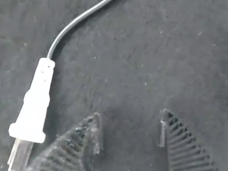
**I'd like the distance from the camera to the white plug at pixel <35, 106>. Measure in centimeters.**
About 11.7cm

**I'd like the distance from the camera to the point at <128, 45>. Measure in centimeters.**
About 13.2cm

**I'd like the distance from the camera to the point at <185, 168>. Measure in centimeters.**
About 8.9cm

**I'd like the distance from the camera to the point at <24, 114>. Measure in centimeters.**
About 11.6cm

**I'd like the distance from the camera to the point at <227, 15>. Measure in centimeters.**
About 14.2cm

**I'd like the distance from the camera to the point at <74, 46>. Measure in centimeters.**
About 12.7cm

